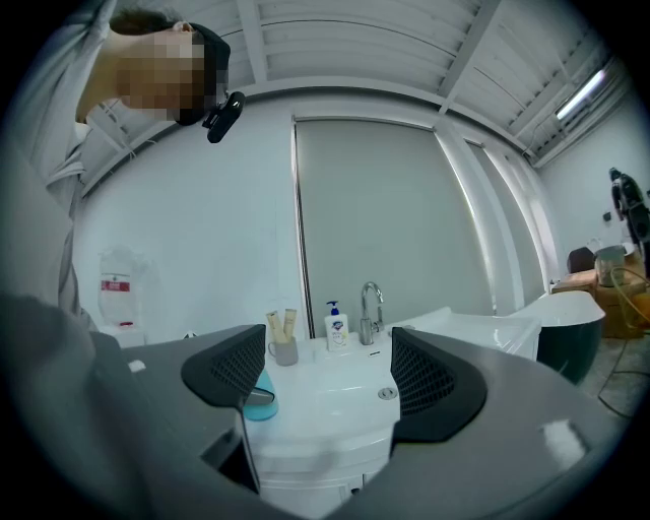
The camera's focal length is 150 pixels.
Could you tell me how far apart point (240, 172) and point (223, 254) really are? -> 51.8 centimeters.
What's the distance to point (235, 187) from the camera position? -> 77.1 centimeters.
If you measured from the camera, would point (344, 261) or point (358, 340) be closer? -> Point (358, 340).
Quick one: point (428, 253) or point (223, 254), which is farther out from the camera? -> Point (428, 253).
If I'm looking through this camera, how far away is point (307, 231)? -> 89.1 centimeters.
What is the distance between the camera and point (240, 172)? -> 79.7 centimeters.
